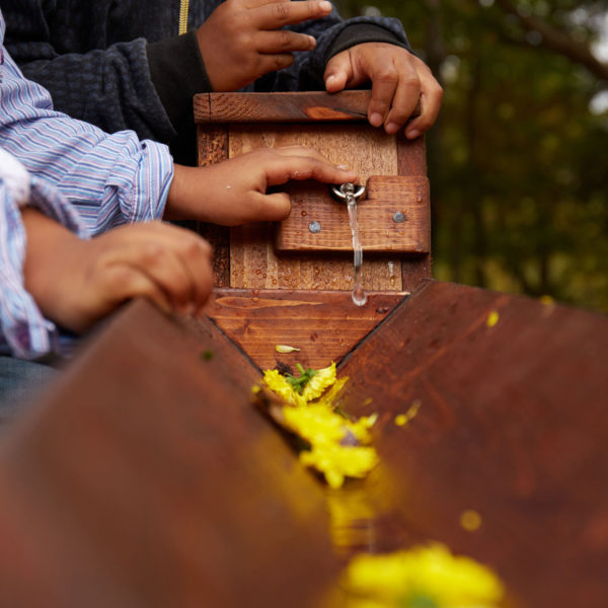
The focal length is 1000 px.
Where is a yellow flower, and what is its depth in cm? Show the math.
Pixel: (424, 579)
Endpoints: (347, 573), (501, 585)
Size in the image = sqrt((501 - 347)**2 + (585 - 573)**2) = 154 px
Physical size ~ 5.3 cm
Depth = focal length * physical size / size in the image = 1000 * 5.3 / 154 = 34.4 cm
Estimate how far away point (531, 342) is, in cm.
40.4
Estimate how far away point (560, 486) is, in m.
0.36
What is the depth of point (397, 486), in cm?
40.2
